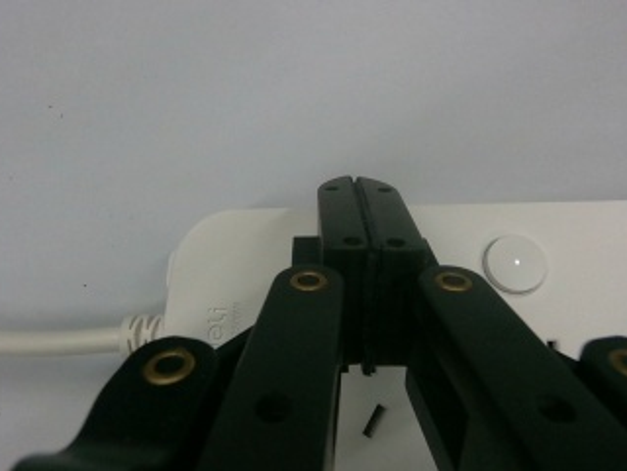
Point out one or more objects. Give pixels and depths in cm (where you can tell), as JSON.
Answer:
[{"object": "cable", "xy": [4, 340]}, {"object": "power strip", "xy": [594, 236], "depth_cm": 10.5}]

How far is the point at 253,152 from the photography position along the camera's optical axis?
0.164m

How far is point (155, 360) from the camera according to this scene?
6.2 cm

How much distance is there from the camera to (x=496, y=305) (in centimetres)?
7.0

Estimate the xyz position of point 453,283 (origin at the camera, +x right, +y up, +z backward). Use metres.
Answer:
(0.026, -0.009, -0.077)

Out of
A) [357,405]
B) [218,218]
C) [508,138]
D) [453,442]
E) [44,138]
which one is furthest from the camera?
[44,138]

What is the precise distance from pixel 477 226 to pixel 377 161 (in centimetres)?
5.6

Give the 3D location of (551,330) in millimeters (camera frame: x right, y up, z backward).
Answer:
(57, -23, -99)

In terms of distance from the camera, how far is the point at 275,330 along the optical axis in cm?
6.5

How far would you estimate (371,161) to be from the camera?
157 millimetres

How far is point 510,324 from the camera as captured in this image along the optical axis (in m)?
0.065

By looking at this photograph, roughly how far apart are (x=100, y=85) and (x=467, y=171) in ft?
0.513

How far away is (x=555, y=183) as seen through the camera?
0.145m

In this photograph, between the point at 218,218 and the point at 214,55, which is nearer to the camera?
the point at 218,218

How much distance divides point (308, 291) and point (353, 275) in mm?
13

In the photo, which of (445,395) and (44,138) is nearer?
(445,395)

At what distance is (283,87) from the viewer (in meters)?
0.173

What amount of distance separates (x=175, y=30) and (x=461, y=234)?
15.9cm
